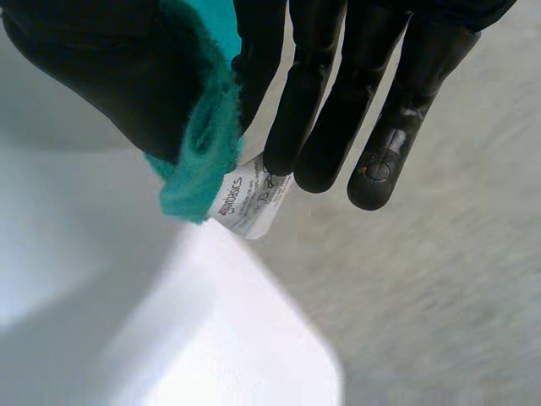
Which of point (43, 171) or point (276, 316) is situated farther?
point (276, 316)

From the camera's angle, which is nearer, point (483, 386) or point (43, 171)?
point (43, 171)

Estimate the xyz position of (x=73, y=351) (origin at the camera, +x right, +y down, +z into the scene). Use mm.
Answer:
(-171, 134, 291)

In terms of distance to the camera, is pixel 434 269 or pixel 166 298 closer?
pixel 166 298

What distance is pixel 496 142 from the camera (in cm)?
53.0

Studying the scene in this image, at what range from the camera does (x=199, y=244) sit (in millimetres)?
561

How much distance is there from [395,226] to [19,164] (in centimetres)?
56.2

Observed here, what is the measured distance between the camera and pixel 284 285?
0.649 m

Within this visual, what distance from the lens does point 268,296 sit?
0.620 meters

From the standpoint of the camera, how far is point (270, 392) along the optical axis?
435 millimetres

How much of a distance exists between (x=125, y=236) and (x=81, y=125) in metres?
0.188

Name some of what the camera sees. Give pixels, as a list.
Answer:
- white label [249, 199]
- green cloth [199, 161]

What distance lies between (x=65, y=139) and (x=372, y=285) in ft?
1.811

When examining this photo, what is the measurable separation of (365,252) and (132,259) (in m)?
0.394

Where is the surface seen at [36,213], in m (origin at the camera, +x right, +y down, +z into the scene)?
(-0.260, 0.015, 0.372)

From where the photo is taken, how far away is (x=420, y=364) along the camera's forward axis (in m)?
0.615

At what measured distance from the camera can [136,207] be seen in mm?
495

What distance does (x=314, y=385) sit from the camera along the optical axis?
0.541m
